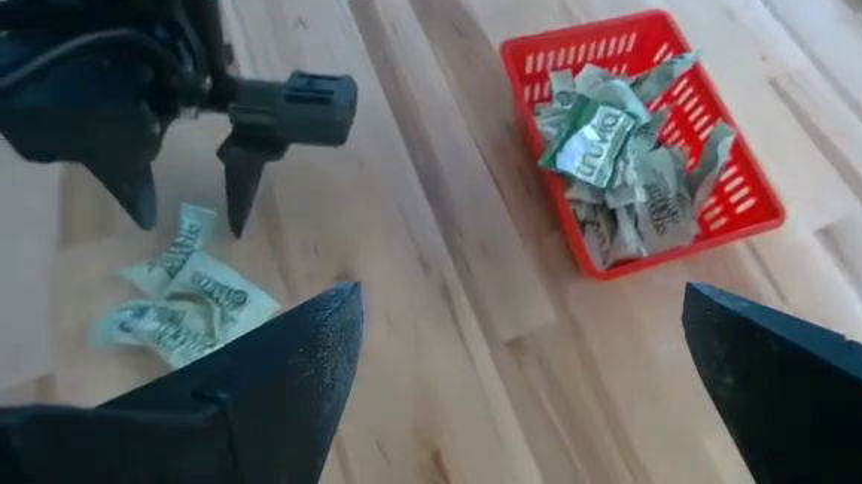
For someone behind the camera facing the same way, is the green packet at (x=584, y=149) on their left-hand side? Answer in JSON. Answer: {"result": "no"}
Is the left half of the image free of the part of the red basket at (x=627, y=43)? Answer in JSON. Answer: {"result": "yes"}
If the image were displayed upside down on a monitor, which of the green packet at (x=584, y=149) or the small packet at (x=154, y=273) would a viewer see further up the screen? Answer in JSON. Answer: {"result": "the small packet"}
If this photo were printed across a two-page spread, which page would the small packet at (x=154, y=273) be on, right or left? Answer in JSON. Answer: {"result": "left"}
